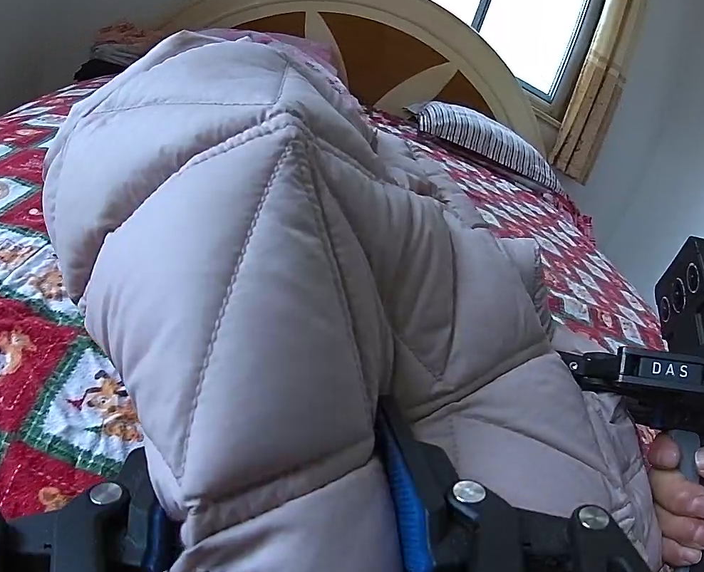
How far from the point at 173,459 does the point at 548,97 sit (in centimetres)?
222.9

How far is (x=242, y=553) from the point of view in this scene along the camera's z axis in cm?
6.9

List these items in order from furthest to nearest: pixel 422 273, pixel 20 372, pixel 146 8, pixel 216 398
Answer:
1. pixel 146 8
2. pixel 20 372
3. pixel 422 273
4. pixel 216 398

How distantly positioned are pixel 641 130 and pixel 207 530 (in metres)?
2.509

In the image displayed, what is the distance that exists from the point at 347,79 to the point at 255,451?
1792mm

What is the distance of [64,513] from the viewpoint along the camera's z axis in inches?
2.33

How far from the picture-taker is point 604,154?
6.182ft

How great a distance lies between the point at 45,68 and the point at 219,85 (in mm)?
2002

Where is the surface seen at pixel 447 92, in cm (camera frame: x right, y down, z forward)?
(42.0, -80.0, 168.1)

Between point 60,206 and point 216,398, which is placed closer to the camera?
point 216,398

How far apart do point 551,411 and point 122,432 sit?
0.677 feet

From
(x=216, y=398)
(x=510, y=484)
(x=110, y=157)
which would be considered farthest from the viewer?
(x=510, y=484)

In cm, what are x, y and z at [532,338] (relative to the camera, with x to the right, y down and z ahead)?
(7.5, 2.1, 16.8)

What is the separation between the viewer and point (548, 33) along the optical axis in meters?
1.690

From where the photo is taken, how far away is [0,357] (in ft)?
0.640

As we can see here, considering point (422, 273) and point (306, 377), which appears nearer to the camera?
point (306, 377)

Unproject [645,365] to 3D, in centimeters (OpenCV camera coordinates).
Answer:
(13.9, 3.6, 17.0)

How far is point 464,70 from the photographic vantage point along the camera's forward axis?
5.358 feet

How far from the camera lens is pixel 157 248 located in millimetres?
86

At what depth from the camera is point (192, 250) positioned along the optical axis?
0.083m

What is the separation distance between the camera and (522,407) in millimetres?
144

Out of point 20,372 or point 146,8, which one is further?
point 146,8

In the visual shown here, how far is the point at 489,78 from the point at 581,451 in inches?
72.64
